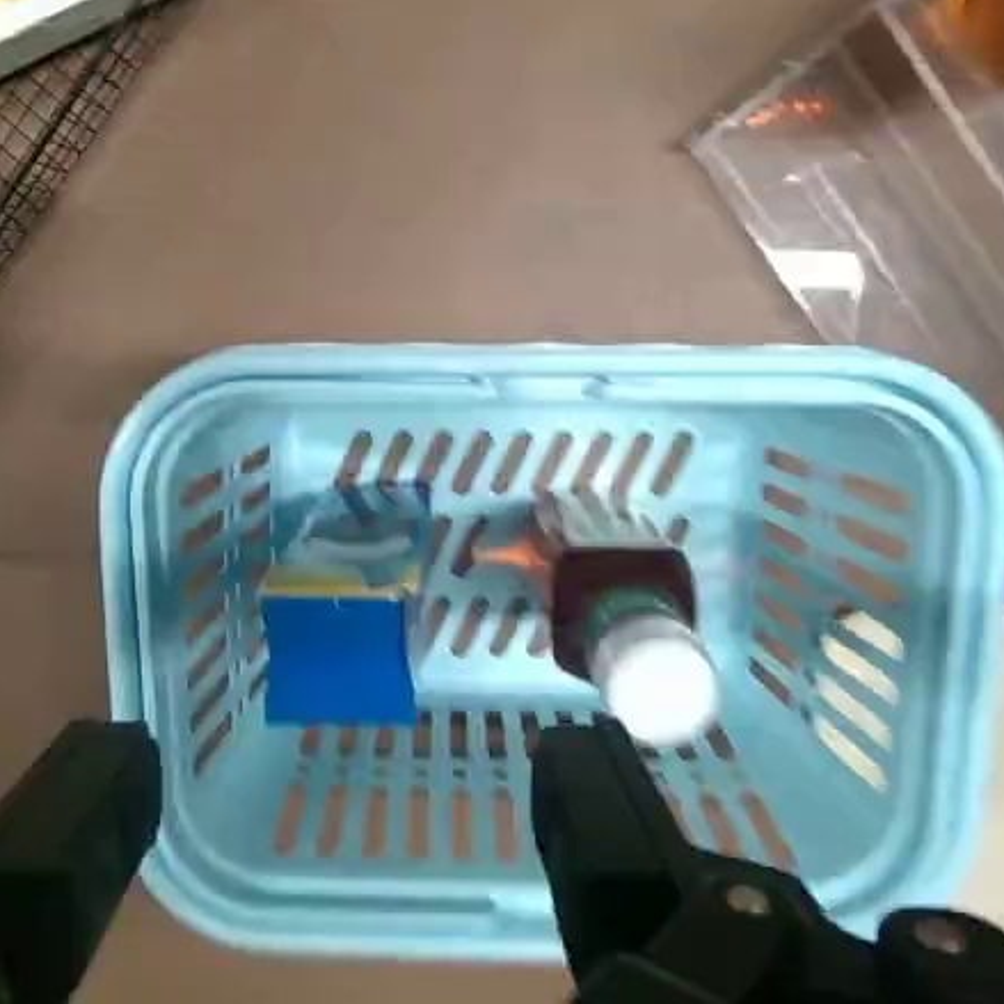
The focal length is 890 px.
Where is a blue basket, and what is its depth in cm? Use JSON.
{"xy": [554, 376], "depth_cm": 30.7}
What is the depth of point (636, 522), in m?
0.434
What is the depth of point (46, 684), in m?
0.523
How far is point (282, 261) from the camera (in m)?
0.476
